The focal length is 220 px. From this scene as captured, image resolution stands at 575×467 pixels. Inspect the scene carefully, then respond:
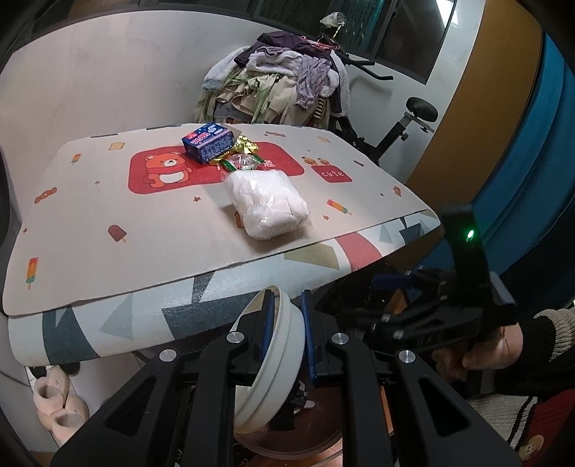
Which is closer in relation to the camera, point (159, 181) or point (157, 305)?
point (157, 305)

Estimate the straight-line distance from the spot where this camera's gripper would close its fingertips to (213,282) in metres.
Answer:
0.146

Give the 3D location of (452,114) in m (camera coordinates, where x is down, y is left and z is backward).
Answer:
(-0.517, -0.691, -0.611)

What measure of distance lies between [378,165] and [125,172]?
4.458 ft

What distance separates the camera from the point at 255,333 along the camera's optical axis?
0.268 feet

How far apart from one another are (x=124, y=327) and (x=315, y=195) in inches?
15.42

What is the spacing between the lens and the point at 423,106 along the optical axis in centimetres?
88.1

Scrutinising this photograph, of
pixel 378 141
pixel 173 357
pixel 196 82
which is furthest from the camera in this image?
pixel 378 141

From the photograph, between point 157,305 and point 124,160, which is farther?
point 124,160

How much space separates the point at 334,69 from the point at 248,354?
3.949 ft

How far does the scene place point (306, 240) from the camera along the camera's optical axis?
336mm

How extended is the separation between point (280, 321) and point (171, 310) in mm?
178

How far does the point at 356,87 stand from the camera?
1331 mm

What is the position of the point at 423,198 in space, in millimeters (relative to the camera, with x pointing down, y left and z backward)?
(-187, -636, -869)

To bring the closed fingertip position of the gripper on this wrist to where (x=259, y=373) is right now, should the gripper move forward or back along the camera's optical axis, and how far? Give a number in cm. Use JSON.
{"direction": "back", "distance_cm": 6.6}

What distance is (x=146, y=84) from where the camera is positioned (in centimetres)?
75.2

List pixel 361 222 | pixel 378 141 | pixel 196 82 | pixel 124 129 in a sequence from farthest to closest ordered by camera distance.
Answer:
pixel 378 141
pixel 196 82
pixel 124 129
pixel 361 222

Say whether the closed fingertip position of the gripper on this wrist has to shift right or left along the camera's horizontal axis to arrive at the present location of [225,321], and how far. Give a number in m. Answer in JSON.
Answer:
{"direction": "left", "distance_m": 0.067}

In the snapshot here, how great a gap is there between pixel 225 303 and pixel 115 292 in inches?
5.32

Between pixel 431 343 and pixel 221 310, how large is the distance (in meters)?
0.209

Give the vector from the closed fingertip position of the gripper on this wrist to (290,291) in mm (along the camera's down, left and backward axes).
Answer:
(33, -7, -149)

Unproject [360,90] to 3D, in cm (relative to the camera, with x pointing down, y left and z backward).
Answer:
(-111.4, -55.9, -132.3)

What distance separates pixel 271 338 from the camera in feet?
0.258

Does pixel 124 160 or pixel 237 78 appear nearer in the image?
pixel 124 160

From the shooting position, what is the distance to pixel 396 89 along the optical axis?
1.139 meters

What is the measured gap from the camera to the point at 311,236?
13.62 inches

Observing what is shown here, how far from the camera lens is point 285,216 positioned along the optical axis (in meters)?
0.295
